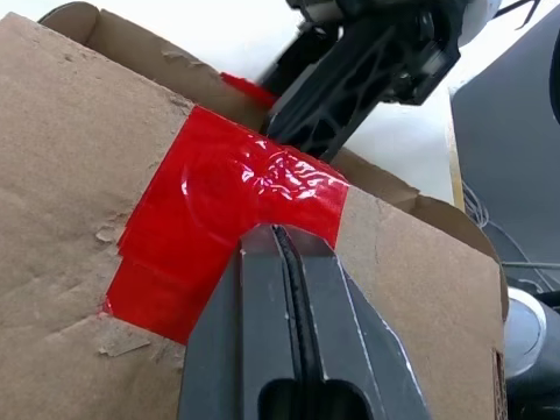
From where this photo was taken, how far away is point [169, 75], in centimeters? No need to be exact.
About 16 cm

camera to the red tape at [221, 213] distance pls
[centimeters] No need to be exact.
About 11 cm

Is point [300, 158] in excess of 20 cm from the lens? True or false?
False

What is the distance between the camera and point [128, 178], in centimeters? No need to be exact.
About 11 cm

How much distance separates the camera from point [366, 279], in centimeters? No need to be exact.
About 12 cm

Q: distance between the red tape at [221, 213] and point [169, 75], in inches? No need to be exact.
About 3 in

